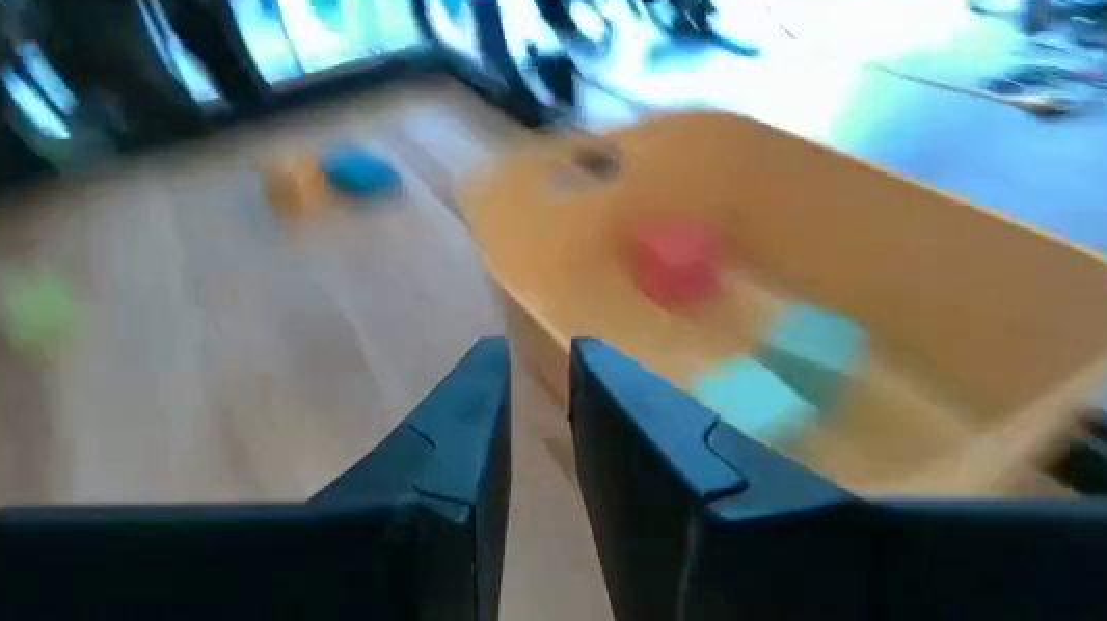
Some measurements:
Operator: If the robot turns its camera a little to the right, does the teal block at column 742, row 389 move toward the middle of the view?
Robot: yes
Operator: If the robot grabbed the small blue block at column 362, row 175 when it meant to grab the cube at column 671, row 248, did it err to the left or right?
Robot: left
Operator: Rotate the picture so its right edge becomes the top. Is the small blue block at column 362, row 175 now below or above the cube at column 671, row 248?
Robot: below
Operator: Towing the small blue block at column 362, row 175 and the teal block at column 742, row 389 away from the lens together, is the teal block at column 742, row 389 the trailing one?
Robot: yes
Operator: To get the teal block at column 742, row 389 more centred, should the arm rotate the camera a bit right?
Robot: yes
